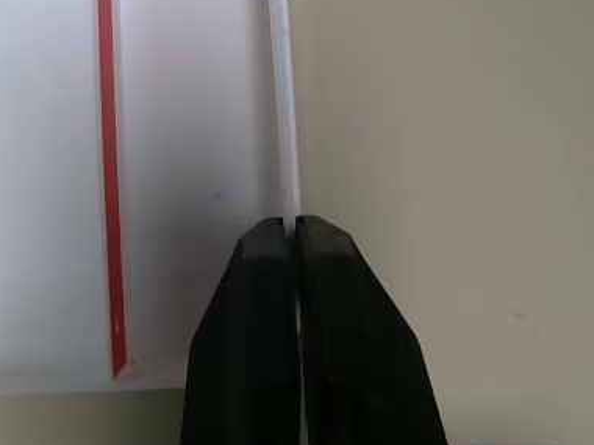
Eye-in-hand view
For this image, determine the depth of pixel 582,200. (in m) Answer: ~0.140 meters
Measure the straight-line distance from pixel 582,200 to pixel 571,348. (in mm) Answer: ~32 millimeters
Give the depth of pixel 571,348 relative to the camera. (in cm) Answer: ~13.7 centimeters
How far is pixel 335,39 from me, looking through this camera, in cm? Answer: ~14.4 centimeters
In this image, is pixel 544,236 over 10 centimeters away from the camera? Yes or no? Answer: yes
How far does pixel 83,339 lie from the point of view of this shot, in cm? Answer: ~13.0 centimeters
